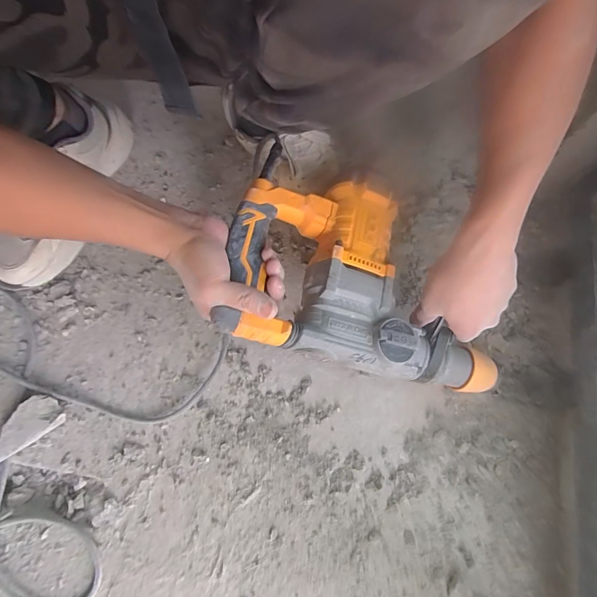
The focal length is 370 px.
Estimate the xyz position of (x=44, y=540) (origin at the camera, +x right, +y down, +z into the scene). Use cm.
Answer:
(-30.4, 29.3, 45.8)

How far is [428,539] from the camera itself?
1.446ft

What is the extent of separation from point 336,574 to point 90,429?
357 millimetres

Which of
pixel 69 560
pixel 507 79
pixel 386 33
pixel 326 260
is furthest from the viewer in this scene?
pixel 69 560

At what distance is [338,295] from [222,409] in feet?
0.751

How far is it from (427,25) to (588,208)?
0.445 metres

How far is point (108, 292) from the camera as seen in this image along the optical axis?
533mm

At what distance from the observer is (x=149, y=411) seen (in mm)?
491

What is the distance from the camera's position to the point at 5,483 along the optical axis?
0.473m

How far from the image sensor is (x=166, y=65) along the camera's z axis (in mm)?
350

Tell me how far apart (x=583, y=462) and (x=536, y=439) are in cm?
5.6

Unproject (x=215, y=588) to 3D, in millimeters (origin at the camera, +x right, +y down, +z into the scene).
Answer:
(-97, 345, 438)

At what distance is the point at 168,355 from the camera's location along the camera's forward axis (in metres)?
0.510

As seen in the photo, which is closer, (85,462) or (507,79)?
(507,79)

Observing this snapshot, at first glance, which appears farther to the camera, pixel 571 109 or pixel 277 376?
pixel 277 376

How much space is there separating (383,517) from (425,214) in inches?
16.59

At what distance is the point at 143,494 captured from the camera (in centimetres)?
46.5

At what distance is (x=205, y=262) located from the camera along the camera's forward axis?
355 mm

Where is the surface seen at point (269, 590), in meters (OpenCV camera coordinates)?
(-0.033, 0.348, 0.434)

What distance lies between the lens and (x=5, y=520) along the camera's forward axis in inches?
17.99

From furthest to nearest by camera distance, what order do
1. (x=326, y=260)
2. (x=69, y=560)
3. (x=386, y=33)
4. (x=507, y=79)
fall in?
(x=69, y=560)
(x=326, y=260)
(x=507, y=79)
(x=386, y=33)

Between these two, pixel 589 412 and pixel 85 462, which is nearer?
pixel 589 412

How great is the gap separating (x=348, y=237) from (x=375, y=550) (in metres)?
0.380
